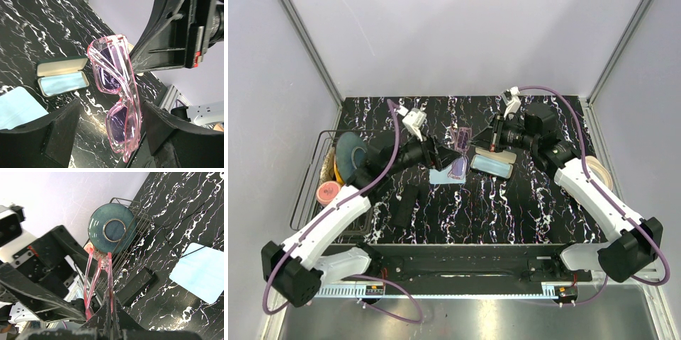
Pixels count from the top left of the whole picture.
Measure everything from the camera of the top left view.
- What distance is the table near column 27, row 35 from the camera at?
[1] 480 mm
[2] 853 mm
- [1] 480 mm
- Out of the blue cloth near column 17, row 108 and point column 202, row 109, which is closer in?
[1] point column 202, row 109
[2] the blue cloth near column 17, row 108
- [2] the blue cloth near column 17, row 108
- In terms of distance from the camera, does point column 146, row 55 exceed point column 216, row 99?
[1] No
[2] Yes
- [1] No
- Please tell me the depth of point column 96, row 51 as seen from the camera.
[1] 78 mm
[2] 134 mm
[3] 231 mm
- [2] 134 mm
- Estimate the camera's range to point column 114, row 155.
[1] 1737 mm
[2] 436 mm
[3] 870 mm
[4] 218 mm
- [2] 436 mm
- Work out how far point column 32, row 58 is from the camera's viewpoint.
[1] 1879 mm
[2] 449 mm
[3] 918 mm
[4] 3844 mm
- [2] 449 mm
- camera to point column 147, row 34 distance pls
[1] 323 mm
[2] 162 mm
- [2] 162 mm
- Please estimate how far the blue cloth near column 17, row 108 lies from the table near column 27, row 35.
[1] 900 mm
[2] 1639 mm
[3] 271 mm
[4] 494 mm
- [3] 271 mm
